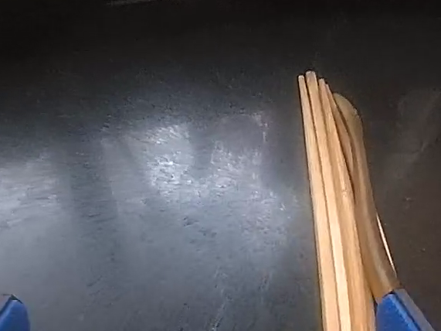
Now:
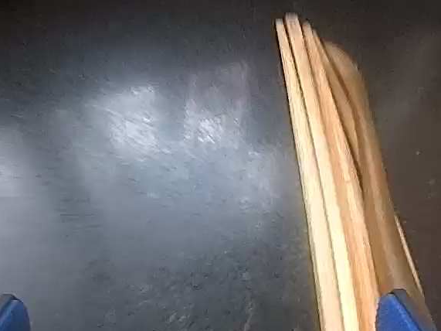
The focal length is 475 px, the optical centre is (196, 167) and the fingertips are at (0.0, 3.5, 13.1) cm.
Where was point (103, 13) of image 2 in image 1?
[149, 64]
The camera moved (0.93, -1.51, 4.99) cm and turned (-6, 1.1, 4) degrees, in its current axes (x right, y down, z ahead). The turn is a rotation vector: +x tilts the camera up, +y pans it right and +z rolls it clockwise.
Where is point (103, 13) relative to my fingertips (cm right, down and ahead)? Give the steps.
In image 1: (149, 64)
Lens distortion: too large to triangulate
Depth: about 23.7 cm
Right of the camera: about -4.9 cm
Down from the camera: about -8.1 cm
From the fingertips = (right, down, depth) - fingertips = (-4.9, -8.1, 23.7) - (0.0, 3.5, 13.1) = (-4.9, -11.6, 10.6) cm
Would the fingertips close on that exact spot? no
